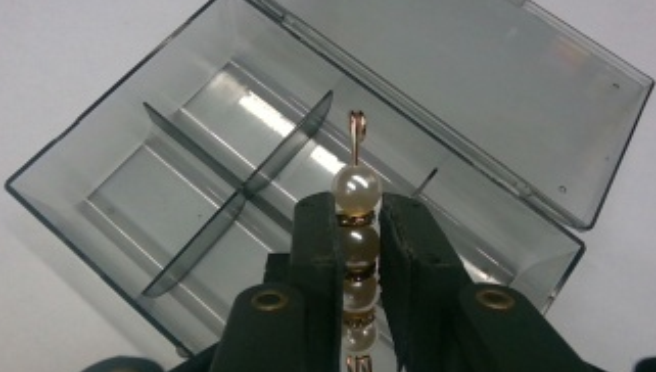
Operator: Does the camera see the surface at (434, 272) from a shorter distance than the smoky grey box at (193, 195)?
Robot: yes
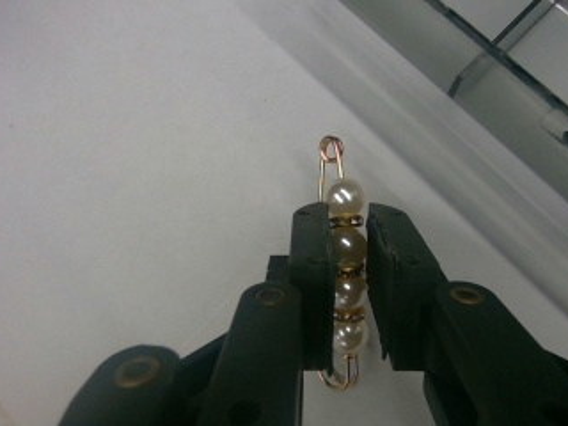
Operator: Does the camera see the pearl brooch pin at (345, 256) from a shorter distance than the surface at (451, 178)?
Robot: yes
